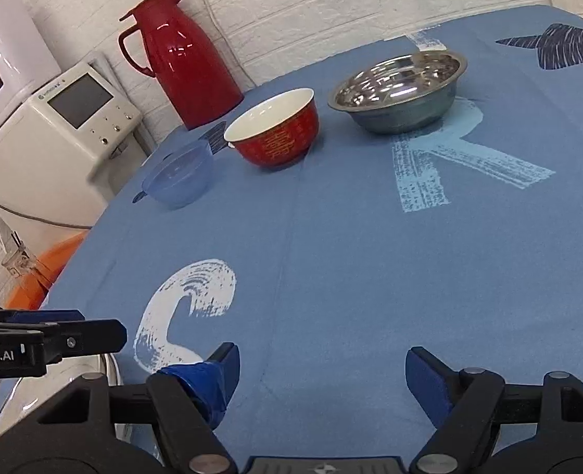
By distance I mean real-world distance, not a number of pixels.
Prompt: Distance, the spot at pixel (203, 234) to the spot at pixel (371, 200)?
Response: 17.9 centimetres

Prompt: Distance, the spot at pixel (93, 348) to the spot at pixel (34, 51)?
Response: 84.2 centimetres

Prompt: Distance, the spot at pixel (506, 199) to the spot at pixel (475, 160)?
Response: 5.9 centimetres

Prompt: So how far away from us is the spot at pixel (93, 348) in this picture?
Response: 18.6 centimetres

